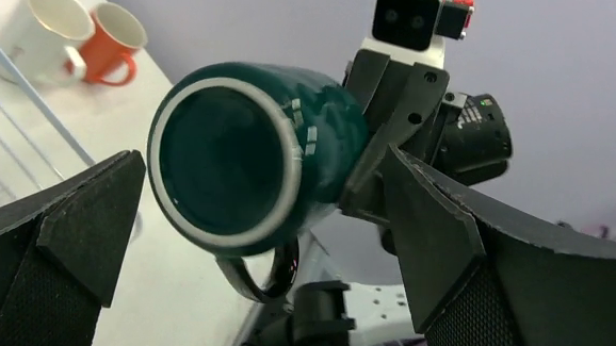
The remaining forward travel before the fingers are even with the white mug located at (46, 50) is 0.294 meters.
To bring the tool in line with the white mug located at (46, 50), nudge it left.
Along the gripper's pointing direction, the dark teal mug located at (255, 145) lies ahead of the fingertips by 0.015 meters.
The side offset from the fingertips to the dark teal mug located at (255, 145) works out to 0.002 meters left.
